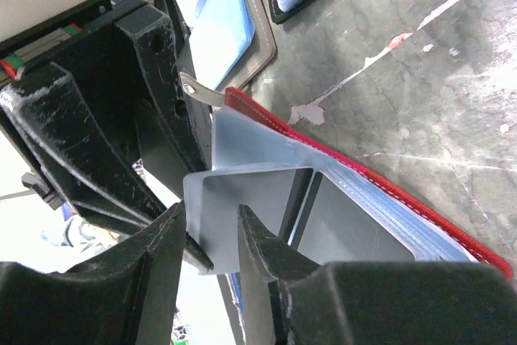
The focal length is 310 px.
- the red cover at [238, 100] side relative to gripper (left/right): right
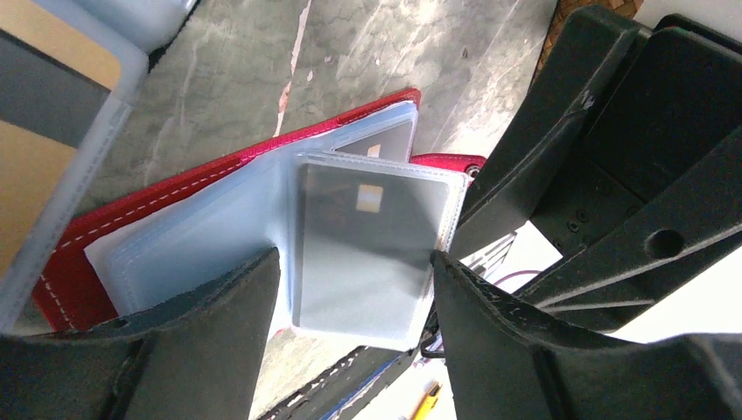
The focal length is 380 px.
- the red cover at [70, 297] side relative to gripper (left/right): left
